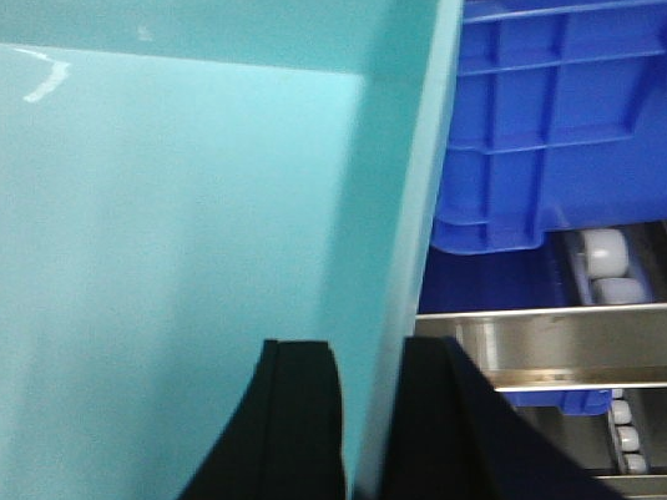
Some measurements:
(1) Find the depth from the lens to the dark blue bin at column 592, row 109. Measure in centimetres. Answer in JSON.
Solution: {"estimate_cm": 29.8}
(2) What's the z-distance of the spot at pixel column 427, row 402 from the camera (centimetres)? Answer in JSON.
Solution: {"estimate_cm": 9.5}
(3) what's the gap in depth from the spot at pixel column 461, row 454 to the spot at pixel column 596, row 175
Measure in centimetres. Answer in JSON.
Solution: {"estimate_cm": 24.9}
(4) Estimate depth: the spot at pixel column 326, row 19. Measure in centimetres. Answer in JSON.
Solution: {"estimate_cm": 23.2}
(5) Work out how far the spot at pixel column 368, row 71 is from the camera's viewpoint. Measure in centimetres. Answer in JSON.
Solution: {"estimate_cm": 24.3}
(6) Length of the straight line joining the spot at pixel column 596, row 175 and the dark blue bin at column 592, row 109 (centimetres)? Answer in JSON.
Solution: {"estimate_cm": 4.9}
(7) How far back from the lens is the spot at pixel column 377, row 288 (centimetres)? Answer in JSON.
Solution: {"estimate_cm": 21.3}
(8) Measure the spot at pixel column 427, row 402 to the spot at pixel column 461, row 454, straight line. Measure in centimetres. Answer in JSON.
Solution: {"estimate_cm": 1.2}
